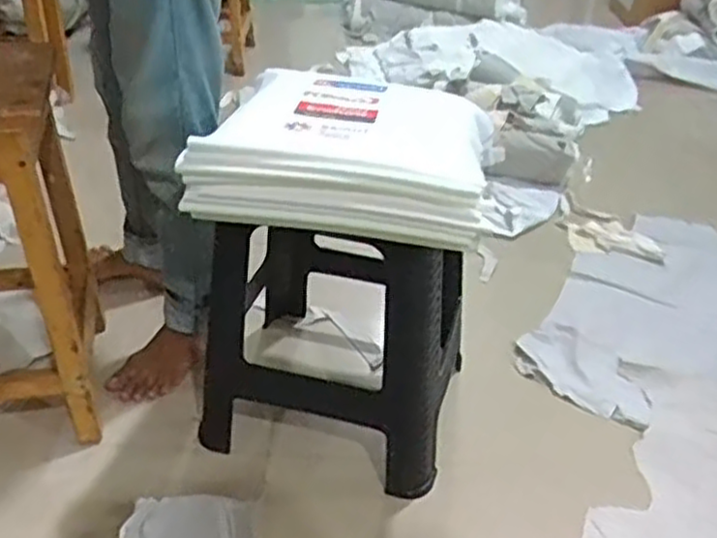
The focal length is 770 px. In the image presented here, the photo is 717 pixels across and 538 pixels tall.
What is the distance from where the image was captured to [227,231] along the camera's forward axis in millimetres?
935

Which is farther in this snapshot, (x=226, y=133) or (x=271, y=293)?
(x=271, y=293)

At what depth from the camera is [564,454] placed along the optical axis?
3.890 ft

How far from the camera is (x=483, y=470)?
3.865 feet

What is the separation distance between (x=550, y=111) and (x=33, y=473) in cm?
125.8

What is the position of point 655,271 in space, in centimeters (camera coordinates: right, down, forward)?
(61.0, 0.5, 157.1)

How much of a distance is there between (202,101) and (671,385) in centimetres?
87.5

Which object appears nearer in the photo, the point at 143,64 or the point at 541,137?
the point at 143,64

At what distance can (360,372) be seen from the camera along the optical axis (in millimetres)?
1311

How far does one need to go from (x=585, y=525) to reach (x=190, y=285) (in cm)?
67.1

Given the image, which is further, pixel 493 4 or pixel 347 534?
pixel 493 4

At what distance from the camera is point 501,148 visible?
172.7 cm

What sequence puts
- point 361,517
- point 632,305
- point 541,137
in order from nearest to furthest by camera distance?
point 361,517 < point 632,305 < point 541,137

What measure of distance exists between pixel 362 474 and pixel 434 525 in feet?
0.421

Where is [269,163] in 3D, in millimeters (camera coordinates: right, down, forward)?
(-97, -116, 835)

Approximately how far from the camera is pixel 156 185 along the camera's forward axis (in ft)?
3.500

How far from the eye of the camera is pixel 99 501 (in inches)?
41.90

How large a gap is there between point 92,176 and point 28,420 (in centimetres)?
85.4

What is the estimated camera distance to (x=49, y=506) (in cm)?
105.2

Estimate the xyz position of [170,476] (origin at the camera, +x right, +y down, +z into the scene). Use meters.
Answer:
(-0.271, 0.299, 1.103)

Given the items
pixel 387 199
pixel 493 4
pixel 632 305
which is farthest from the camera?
pixel 493 4

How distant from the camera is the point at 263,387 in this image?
1070 mm

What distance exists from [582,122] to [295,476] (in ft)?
4.400
